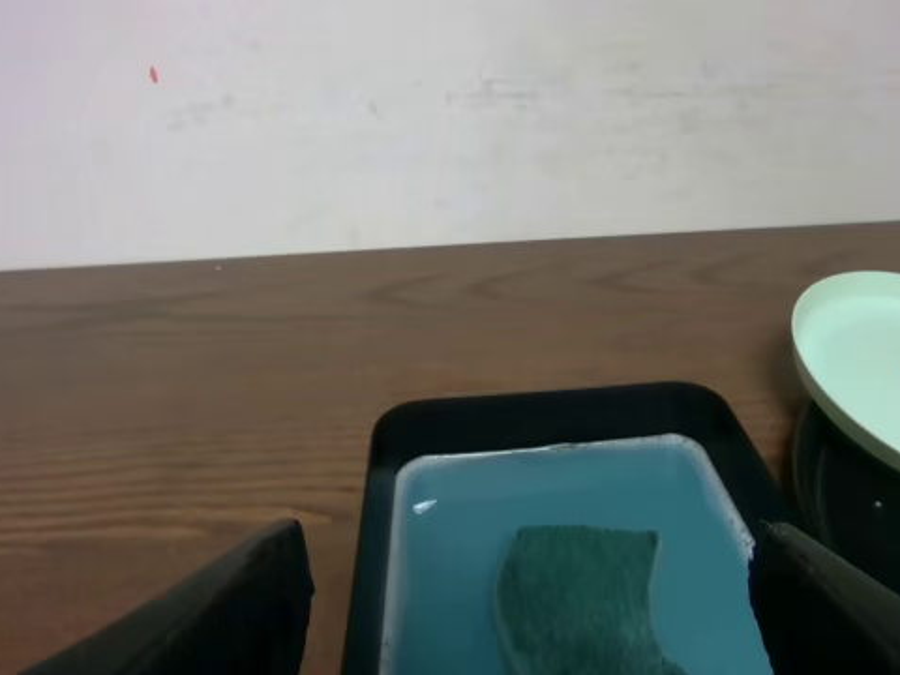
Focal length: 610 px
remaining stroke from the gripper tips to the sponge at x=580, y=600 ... 10.0 centimetres
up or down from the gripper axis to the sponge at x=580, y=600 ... down
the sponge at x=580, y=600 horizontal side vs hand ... right
